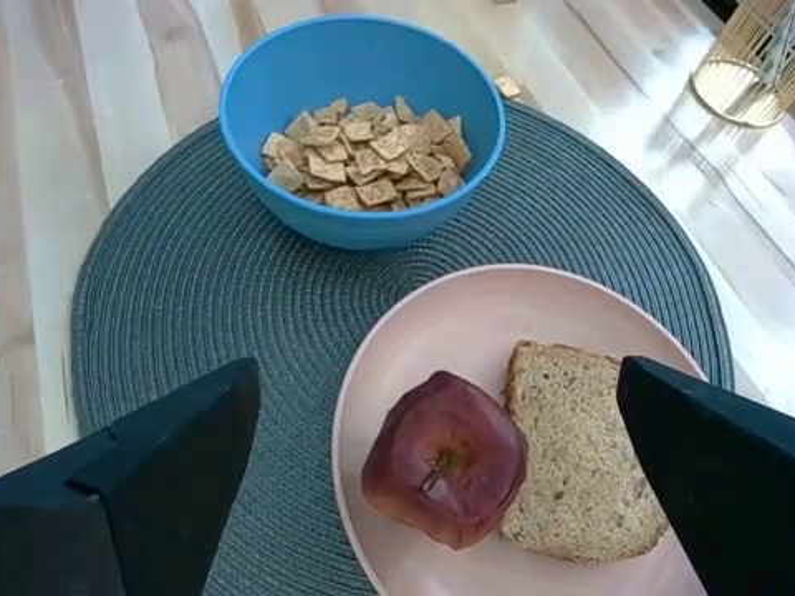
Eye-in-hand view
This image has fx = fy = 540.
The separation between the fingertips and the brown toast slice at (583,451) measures 17.4 centimeters.
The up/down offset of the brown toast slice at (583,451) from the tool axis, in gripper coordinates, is 10.3 centimeters down.
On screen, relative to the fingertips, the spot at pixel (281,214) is higher.
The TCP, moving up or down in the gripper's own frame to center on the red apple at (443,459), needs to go 6.8 centimeters down.
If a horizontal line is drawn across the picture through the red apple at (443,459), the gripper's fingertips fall above it.
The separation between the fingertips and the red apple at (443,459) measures 9.4 centimeters.
